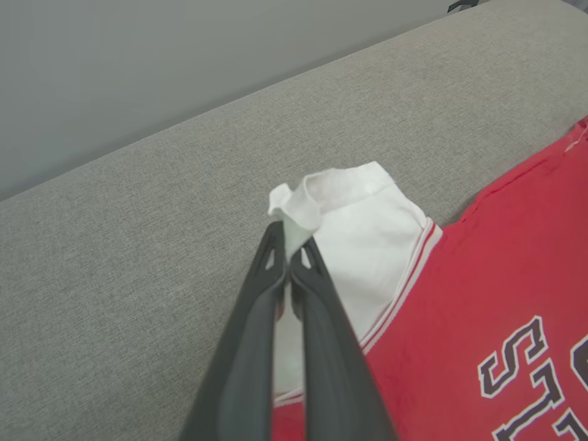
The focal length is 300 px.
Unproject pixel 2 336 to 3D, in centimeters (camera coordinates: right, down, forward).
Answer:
(-19.4, 7.8, 18.2)

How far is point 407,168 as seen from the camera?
10.41 inches

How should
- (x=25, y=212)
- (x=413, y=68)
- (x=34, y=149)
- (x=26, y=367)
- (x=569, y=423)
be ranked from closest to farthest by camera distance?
1. (x=26, y=367)
2. (x=569, y=423)
3. (x=25, y=212)
4. (x=413, y=68)
5. (x=34, y=149)

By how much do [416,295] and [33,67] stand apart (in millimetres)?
485

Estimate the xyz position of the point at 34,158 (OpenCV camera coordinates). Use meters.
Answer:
(-0.403, -0.096, 0.427)

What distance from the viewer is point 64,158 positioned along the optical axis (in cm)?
45.6

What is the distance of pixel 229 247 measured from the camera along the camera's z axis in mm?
220

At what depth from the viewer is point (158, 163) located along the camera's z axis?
256mm

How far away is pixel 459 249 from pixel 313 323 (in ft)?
0.66

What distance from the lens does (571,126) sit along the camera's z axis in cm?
31.3

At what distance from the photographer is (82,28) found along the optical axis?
32.8cm

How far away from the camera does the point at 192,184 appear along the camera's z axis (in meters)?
0.24

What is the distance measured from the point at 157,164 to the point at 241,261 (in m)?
0.12

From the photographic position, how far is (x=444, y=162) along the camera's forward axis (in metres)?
0.27

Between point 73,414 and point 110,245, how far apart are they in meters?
0.11

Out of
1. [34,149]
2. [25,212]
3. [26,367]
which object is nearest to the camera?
[26,367]

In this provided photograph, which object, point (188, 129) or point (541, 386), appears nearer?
point (541, 386)

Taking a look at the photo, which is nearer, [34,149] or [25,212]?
[25,212]

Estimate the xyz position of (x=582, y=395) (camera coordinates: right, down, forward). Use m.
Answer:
(0.194, 0.118, 0.205)

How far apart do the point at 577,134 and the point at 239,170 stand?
333 millimetres

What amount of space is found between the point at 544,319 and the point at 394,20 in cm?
61.9

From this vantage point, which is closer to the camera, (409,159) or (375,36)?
(409,159)

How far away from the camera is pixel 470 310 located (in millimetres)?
215
